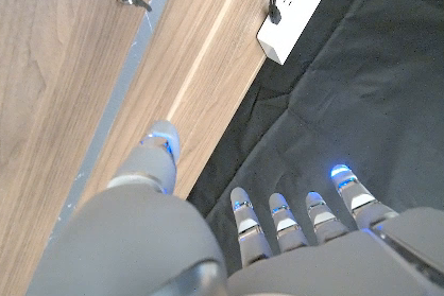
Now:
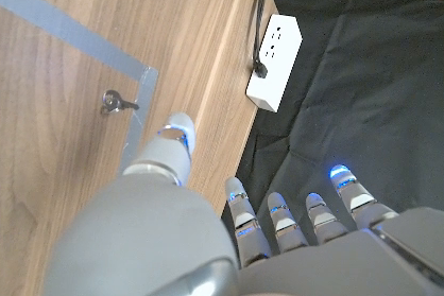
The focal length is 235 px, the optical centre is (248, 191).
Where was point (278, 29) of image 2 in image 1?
out of view
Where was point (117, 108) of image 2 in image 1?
[131, 1]
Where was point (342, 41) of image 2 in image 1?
[362, 11]
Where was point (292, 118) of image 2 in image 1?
[297, 77]
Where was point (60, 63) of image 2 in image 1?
out of view
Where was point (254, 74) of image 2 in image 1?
[268, 18]
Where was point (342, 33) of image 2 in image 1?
[364, 2]
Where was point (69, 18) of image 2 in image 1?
out of view
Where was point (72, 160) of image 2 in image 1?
[84, 39]
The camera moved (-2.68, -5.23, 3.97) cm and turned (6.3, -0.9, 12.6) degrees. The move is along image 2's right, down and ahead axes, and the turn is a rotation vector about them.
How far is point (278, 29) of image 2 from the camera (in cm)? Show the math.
Match in image 1: out of view, so can't triangulate
Depth by eye ≈ 42.4 cm
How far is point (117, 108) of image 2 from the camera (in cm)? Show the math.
Match in image 1: (131, 1)
Lens distortion: small, but non-square pixels can throw off triangulation
Depth by eye ≈ 24.7 cm
